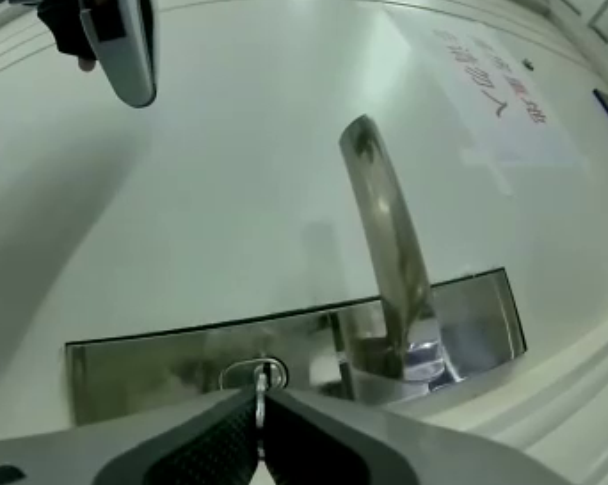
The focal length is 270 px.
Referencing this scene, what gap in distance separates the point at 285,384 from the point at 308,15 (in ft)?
1.396

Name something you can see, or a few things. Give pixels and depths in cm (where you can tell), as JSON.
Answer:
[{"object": "small metal key", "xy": [262, 389]}, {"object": "steel lock plate", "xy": [134, 356], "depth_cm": 14.1}]

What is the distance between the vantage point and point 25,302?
14.2 centimetres

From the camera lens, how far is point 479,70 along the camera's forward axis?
31.9 centimetres

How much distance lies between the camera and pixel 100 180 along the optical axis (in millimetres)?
187

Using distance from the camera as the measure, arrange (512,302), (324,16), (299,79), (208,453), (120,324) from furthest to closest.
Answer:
1. (324,16)
2. (299,79)
3. (512,302)
4. (120,324)
5. (208,453)

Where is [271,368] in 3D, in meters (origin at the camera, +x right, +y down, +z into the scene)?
(-0.018, 0.075, 0.149)

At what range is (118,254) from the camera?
16.8 cm

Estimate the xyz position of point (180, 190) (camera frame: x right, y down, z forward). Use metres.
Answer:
(-0.094, -0.041, 0.193)

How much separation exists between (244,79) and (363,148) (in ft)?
0.593

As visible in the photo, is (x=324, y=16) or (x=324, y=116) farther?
(x=324, y=16)

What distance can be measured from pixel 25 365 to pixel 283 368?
198mm

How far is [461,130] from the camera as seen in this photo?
26.1cm

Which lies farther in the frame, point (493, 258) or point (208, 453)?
point (493, 258)

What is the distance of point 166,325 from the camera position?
15.6 cm

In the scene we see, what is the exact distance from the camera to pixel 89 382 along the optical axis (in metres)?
0.129

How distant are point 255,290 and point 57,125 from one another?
0.907 feet

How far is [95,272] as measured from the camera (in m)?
0.161
